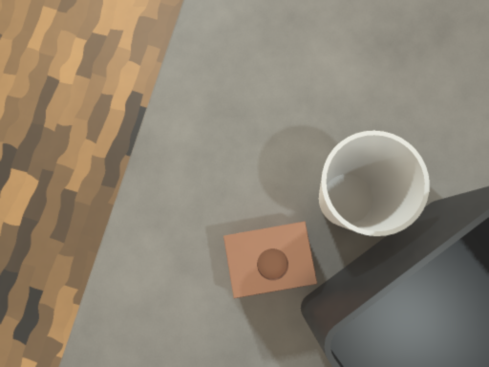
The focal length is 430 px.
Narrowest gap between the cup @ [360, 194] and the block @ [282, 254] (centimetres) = 1.7 cm
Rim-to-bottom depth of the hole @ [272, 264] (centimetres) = 2.1 cm
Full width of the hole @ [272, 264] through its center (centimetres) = 2.5 cm
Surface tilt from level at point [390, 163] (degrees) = 84°
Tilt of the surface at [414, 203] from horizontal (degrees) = 83°
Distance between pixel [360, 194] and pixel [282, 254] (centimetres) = 8.8 cm
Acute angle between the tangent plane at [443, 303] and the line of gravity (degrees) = 90°
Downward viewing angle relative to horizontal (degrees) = 81°
